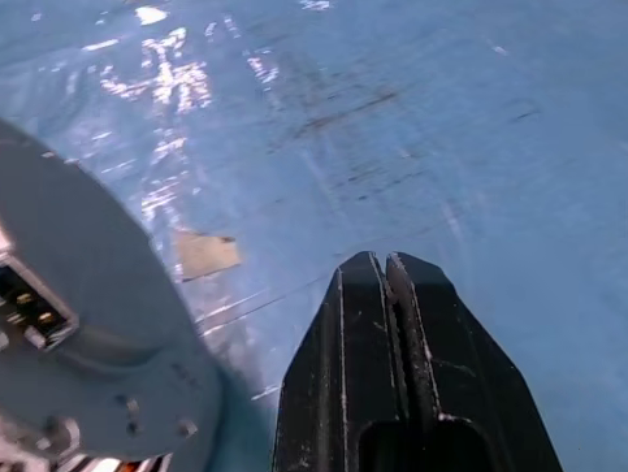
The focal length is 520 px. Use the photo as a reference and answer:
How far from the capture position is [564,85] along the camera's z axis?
0.230 meters

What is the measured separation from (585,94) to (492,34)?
6.5cm

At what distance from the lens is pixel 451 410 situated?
0.199 ft

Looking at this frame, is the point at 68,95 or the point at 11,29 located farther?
the point at 11,29

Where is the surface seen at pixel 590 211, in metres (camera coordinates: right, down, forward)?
(0.103, -0.009, 0.188)

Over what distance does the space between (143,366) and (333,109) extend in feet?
0.531

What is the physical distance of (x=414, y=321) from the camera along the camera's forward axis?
74 mm

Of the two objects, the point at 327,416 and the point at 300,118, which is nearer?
the point at 327,416

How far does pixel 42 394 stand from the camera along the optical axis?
92 mm

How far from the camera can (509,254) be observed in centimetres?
18.3

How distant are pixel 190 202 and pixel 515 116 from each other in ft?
0.486

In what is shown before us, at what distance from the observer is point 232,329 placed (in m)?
0.184

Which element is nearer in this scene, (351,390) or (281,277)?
(351,390)

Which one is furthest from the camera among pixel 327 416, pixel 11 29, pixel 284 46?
pixel 11 29

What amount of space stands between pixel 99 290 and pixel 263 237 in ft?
0.324

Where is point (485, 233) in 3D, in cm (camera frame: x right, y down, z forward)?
(6.4, -0.1, 19.0)

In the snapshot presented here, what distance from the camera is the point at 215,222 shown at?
0.216 m

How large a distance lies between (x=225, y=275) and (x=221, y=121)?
0.094 m

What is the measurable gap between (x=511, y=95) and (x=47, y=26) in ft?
1.032

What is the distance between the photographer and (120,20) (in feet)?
1.126

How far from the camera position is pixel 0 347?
88 millimetres

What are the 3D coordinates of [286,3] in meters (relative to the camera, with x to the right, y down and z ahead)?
(-0.017, -0.148, 0.323)

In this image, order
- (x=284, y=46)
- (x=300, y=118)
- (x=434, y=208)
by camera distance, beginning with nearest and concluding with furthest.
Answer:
(x=434, y=208)
(x=300, y=118)
(x=284, y=46)
